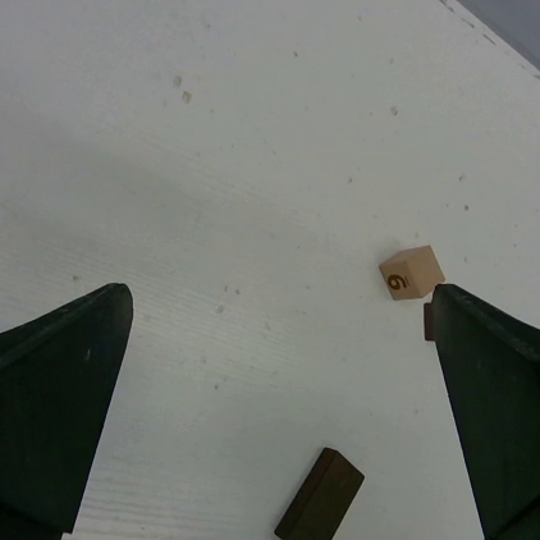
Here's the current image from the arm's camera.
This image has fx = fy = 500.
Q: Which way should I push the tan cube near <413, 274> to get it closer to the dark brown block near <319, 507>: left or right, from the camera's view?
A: left
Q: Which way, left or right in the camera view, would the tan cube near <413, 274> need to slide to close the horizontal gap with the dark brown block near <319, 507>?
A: left
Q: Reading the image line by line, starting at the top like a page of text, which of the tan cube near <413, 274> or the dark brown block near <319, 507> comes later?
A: the dark brown block
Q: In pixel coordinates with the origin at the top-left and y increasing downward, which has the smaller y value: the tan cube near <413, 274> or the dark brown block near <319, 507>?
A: the tan cube
